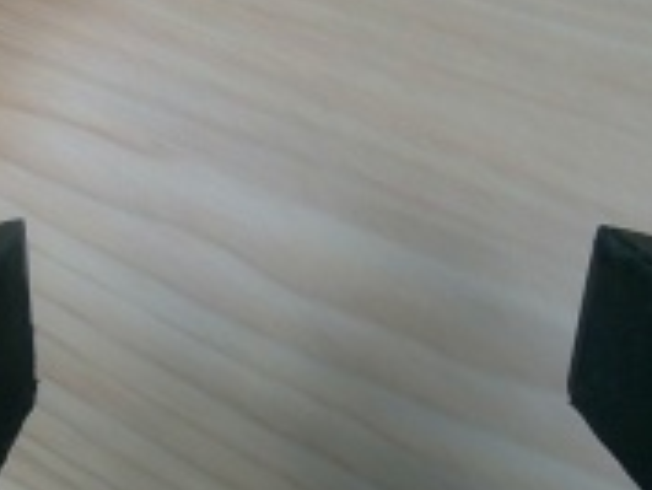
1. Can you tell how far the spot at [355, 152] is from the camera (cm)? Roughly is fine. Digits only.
19
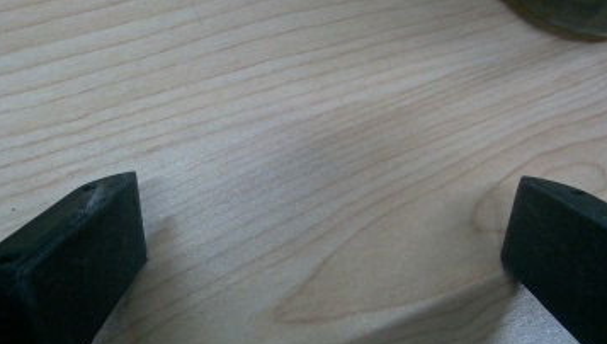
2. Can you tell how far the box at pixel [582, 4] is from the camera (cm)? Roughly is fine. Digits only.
13
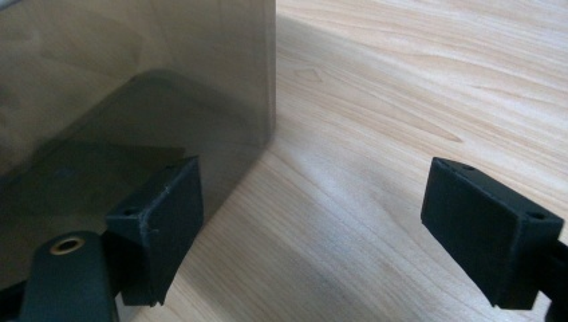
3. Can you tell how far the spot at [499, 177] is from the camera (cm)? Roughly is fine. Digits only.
15
